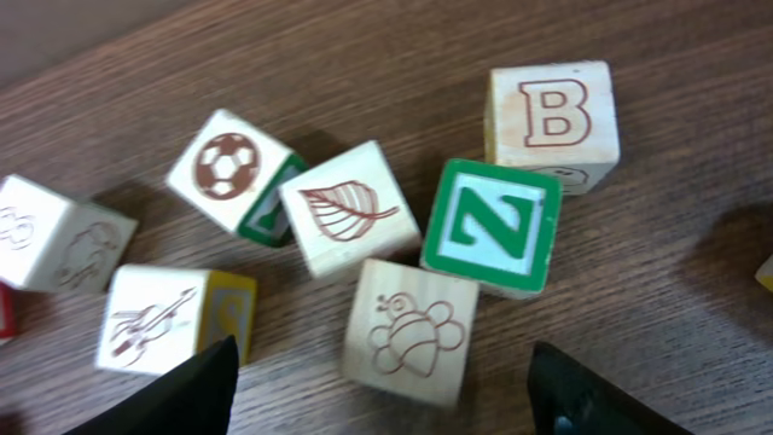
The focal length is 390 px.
Operator: Hey, can you tell me if the leaf cube seen at (350, 207) is wider than 6.6cm?
Robot: no
Operator: In the image, going from the violin cube seen at (157, 317) to the football cube seen at (230, 169), is the direction up or down?
Robot: up
Operator: Which way, left or right, should the leaf cube seen at (350, 207) be dragged across the image to reach the football cube seen at (230, 169)?
Robot: left
Operator: Is the 4.7cm opening of the gripper too small for the bee cube seen at (411, 329)?
Robot: no
Operator: Left or right: which way does the violin cube seen at (157, 317) travel to reach the leaf cube seen at (350, 207) in this shot?
Robot: right
Operator: To reach the bee cube seen at (411, 329), which way would the violin cube seen at (157, 317) need to slide across the image, right or left?
Robot: right
Operator: In this photo, which way must the violin cube seen at (157, 317) travel vertically to reach the leaf cube seen at (350, 207): up or down?
Robot: up
Operator: To be placed on the bee cube seen at (411, 329), does the leaf cube seen at (350, 207) have to go down or up in the frame?
Robot: down
